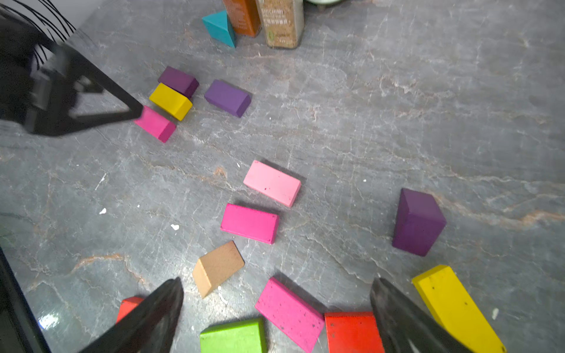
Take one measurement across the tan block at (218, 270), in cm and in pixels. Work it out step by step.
Actual span: about 3.2 cm
Edges: (205, 254), (226, 280)
Span in pixels = sqrt((226 - 205)^2 + (280 - 254)^2) = 33 px
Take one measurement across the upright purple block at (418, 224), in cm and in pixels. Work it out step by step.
Actual span: about 5.7 cm
Edges: (411, 253), (426, 193)
Span in pixels = sqrt((426 - 411)^2 + (253 - 193)^2) = 62 px
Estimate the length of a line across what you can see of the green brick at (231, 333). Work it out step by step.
Actual span: about 6.4 cm
Edges: (200, 333), (266, 333)
Span in pixels = 266 - 200 = 66 px
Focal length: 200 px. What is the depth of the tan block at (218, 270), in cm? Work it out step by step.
Distance from the camera = focal length * actual span / span in pixels = 200 * 3.2 / 33 = 19.4 cm
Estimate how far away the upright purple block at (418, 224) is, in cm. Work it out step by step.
Distance from the camera = focal length * actual span / span in pixels = 200 * 5.7 / 62 = 18.4 cm
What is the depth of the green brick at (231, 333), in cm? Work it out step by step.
Distance from the camera = focal length * actual span / span in pixels = 200 * 6.4 / 66 = 19.4 cm
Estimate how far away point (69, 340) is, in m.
0.23
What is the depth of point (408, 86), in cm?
23.8
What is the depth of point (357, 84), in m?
0.25
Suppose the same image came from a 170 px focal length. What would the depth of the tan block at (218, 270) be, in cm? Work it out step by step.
Distance from the camera = focal length * actual span / span in pixels = 170 * 3.2 / 33 = 16.5 cm
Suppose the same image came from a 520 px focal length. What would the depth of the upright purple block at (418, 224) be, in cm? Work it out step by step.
Distance from the camera = focal length * actual span / span in pixels = 520 * 5.7 / 62 = 47.8 cm
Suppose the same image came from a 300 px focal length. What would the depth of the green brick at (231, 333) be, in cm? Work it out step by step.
Distance from the camera = focal length * actual span / span in pixels = 300 * 6.4 / 66 = 29.1 cm
